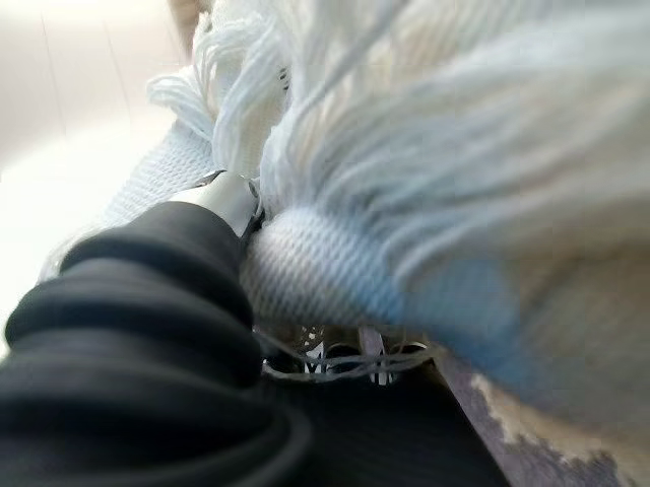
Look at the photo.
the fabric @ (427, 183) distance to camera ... 0.068m.
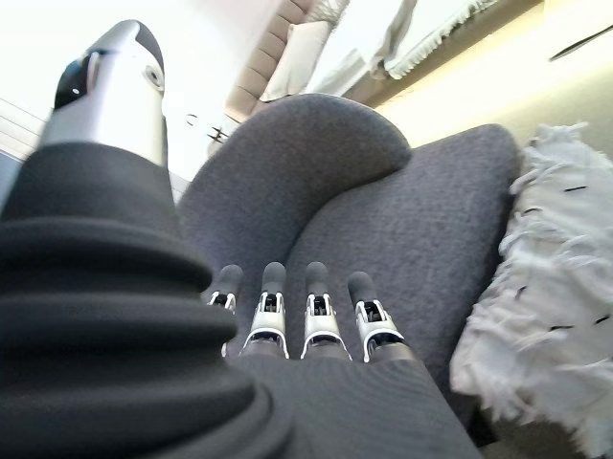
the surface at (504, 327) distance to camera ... 0.385m.
